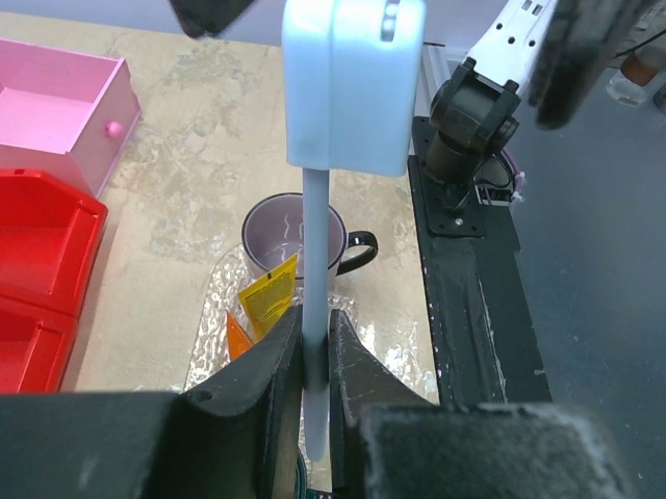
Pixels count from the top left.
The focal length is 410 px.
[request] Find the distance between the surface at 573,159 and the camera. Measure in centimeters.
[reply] That's 58.0 cm.
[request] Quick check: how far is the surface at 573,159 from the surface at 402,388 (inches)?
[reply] About 24.4 in.
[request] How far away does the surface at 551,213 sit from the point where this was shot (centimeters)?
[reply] Maybe 52.0 cm.
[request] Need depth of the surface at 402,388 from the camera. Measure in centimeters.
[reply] It's 7.7 cm away.
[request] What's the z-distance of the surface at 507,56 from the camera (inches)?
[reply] Depth: 14.9 in.
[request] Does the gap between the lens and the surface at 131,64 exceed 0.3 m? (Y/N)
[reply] Y.
